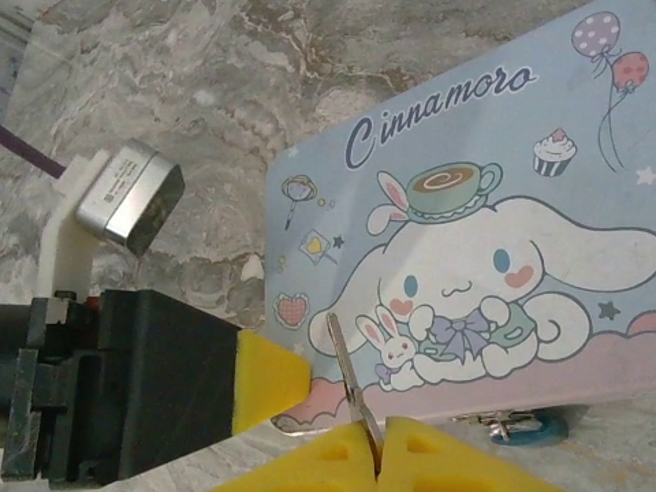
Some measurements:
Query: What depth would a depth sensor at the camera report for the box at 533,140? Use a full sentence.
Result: The range from the camera to the box at 533,140 is 17.6 centimetres.
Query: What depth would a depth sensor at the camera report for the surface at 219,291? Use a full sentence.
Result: The range from the camera to the surface at 219,291 is 37.3 centimetres.
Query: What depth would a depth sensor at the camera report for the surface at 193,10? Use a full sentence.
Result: The range from the camera to the surface at 193,10 is 51.5 centimetres.
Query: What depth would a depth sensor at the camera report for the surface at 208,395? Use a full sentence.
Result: The range from the camera to the surface at 208,395 is 17.7 centimetres.
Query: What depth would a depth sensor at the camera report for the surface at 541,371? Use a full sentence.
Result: The range from the camera to the surface at 541,371 is 15.4 centimetres.
